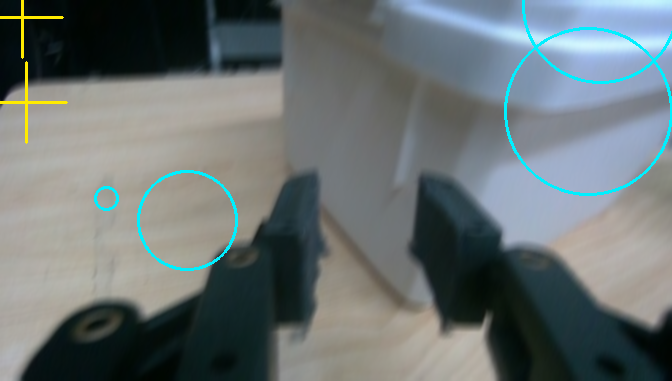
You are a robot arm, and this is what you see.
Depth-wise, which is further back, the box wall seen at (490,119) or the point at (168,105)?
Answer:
Looks like the point at (168,105).
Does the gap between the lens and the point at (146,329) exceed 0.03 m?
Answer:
yes
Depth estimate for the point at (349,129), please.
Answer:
Maybe 0.174 m.
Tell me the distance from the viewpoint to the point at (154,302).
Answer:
Looks like 0.166 m.
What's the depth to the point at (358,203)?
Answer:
0.184 m, roughly.
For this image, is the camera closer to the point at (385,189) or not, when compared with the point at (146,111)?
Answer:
yes
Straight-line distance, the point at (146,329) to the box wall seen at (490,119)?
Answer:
I'd say 0.106 m.
